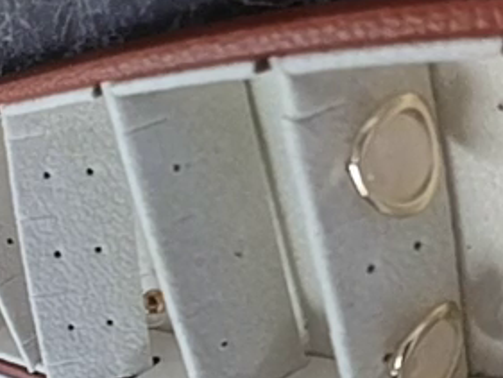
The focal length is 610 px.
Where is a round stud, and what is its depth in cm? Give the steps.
Location: (398, 158)
Edge pixels: (394, 97), (394, 215)
Size in pixels = 215 - 97 = 118 px
Actual size ≈ 1.3 cm
Distance from the camera = focal length * actual size / size in pixels = 610 * 1.3 / 118 = 6.7 cm
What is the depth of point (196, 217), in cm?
8.0
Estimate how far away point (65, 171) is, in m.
0.092
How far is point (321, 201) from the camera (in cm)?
6.5
